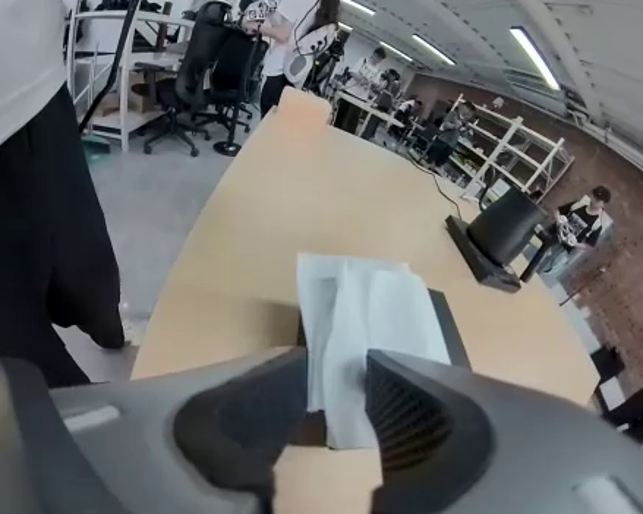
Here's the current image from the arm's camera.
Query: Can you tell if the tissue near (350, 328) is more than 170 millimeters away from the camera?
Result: no
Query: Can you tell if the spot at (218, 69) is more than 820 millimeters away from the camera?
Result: yes
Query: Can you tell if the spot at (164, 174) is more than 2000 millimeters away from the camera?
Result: no
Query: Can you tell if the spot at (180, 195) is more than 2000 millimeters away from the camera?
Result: no
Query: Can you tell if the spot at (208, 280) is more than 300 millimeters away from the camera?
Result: no
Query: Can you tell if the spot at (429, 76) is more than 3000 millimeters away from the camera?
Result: yes
